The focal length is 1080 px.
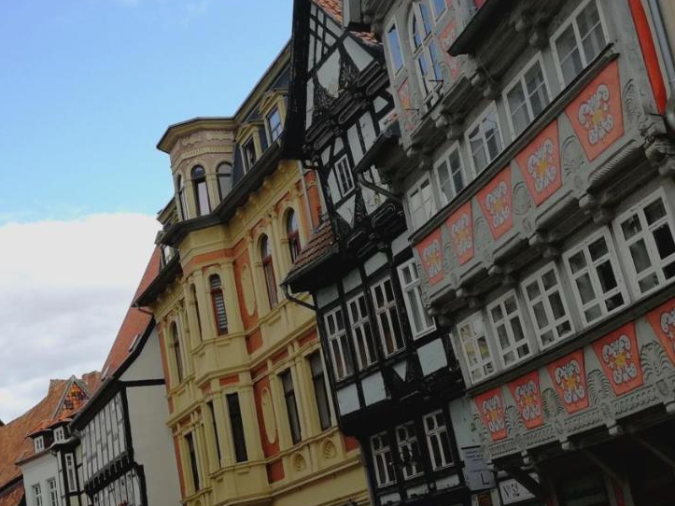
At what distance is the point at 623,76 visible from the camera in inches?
506

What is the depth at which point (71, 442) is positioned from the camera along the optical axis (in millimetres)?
47552

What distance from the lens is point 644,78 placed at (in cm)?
1253

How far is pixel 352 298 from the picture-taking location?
965 inches

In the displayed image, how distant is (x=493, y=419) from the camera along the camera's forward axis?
1771 cm

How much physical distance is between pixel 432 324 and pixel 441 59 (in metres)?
6.15

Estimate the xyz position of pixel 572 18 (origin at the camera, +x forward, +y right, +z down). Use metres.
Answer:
(14.17, 3.00, -3.01)

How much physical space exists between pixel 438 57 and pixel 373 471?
1045 centimetres

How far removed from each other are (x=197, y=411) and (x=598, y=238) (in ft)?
66.4

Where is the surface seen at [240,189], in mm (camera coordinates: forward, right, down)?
(29823, -2684, -1765)

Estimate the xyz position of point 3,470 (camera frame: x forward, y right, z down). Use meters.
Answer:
(62.51, -19.67, 12.79)

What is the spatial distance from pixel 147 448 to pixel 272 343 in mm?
9772

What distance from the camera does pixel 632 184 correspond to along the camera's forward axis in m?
13.3

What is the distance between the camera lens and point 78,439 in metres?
47.3

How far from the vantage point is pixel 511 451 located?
56.3ft

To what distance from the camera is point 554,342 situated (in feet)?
51.6

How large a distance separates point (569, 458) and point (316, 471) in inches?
419

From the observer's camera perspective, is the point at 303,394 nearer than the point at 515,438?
No

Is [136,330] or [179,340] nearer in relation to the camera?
[179,340]

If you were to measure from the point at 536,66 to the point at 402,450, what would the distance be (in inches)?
417

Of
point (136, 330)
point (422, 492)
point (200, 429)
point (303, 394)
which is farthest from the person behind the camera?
point (136, 330)

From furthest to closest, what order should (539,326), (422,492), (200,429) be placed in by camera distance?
1. (200,429)
2. (422,492)
3. (539,326)

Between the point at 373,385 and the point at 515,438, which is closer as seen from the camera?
the point at 515,438
